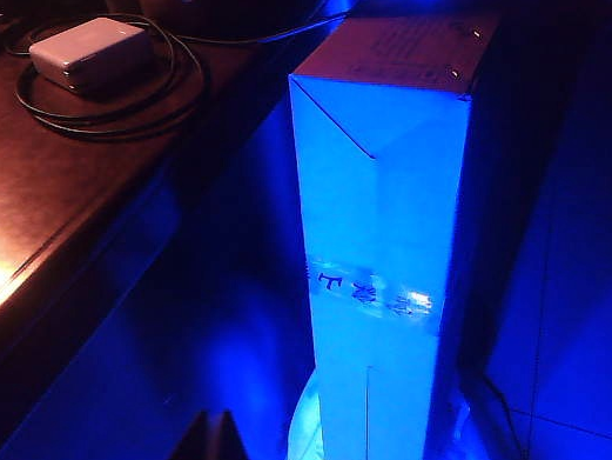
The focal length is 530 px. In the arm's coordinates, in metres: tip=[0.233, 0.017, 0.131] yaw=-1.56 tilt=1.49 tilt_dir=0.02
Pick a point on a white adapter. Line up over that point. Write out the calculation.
White adapter: at (91, 54)
Spot straight below the gripper: below the image
Error right in the image ≈ -0.144 m
Error up in the image ≈ 0.361 m
Image right, in the arm's axes = (cos(yaw), sin(yaw)) = (cos(-1.56), sin(-1.56)) = (0.011, -1.000)
Image up, in the arm's axes = (-sin(yaw), cos(yaw)) = (1.000, 0.011)
Move = error right × image right + error up × image up = -0.144 × (0.011, -1.000) + 0.361 × (1.000, 0.011) = (0.359, 0.148) m
Goal = tip + move = (0.233, 0.017) + (0.359, 0.148) = (0.592, 0.165) m
Length of the move = √(0.359² + 0.148²) = 0.388 m
Already lined up (within 0.02 m)? 0.388 ≥ 0.02, so no
